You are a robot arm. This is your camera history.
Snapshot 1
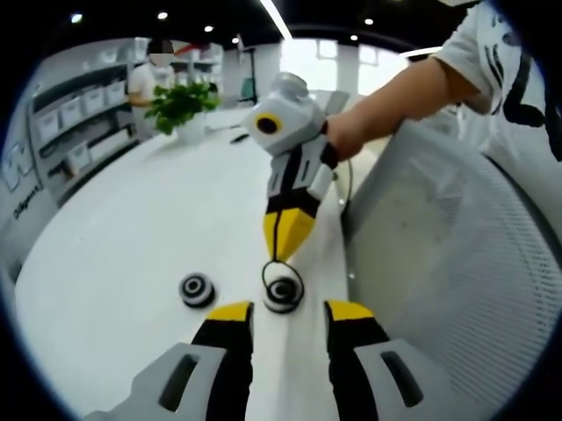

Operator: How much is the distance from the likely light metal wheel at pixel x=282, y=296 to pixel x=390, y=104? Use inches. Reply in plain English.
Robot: The direct distance between the likely light metal wheel at pixel x=282, y=296 and pixel x=390, y=104 works out to 11.0 in.
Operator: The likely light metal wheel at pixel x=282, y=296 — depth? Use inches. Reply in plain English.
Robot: Relative to the camera, the likely light metal wheel at pixel x=282, y=296 sits at a depth of 7.1 in.
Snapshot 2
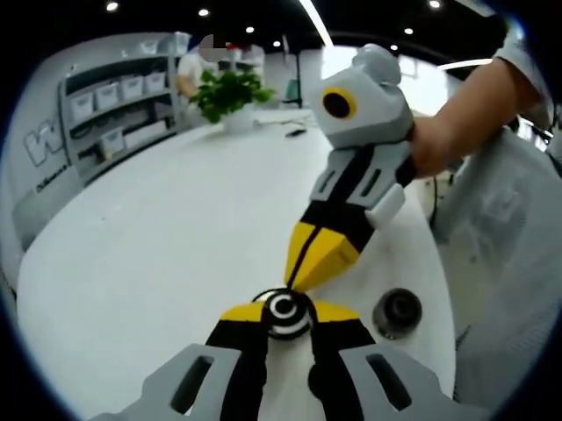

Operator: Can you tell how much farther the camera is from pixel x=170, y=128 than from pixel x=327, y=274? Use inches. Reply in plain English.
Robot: Seen from the camera, pixel x=170, y=128 lies further off than pixel x=327, y=274 by about 77.7 in.
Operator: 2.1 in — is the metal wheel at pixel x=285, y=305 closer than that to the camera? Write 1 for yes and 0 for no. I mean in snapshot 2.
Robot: 0
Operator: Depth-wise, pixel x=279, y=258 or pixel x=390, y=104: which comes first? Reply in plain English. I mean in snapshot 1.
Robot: When pixel x=279, y=258 and pixel x=390, y=104 are compared by distance to the camera, the closer is pixel x=279, y=258.
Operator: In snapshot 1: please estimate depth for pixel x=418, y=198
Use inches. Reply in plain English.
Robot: Pixel x=418, y=198 appears at a camera distance of 7.1 in.
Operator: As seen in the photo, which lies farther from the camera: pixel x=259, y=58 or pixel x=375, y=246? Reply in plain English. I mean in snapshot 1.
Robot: Seen from the camera, of pixel x=259, y=58 and pixel x=375, y=246 the further one is pixel x=259, y=58.
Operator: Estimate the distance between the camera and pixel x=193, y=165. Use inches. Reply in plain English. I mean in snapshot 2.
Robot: From the look of it, pixel x=193, y=165 is 17.6 in from the camera.
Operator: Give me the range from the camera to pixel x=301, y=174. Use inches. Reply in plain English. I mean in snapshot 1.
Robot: The depth of pixel x=301, y=174 is 7.1 in.
